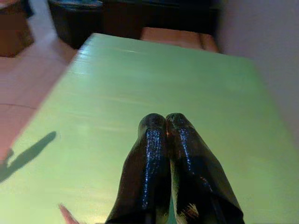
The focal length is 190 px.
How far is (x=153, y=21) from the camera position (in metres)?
0.848

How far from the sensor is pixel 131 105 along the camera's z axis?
34.6 cm

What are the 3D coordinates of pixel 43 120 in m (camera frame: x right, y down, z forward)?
(-0.168, 0.016, 0.300)

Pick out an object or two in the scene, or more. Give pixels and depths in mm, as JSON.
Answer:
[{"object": "keys", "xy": [67, 215], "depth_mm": 214}]

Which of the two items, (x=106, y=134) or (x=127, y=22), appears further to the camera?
(x=127, y=22)

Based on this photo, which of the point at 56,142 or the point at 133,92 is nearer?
the point at 56,142

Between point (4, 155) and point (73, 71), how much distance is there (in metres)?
0.206

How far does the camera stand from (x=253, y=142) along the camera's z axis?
313 mm

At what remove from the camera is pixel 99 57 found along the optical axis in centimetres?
44.6

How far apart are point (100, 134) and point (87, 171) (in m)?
0.062

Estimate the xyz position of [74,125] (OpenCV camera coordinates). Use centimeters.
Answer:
(-11.9, 2.4, 30.1)

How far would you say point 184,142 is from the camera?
69mm

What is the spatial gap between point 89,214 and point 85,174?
0.161 ft

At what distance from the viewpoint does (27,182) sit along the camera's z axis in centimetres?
23.4

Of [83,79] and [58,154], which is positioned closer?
[58,154]

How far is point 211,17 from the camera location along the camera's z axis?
0.828 meters

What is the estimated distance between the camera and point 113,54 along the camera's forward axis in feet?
1.518

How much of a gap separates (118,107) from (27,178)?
0.169 meters
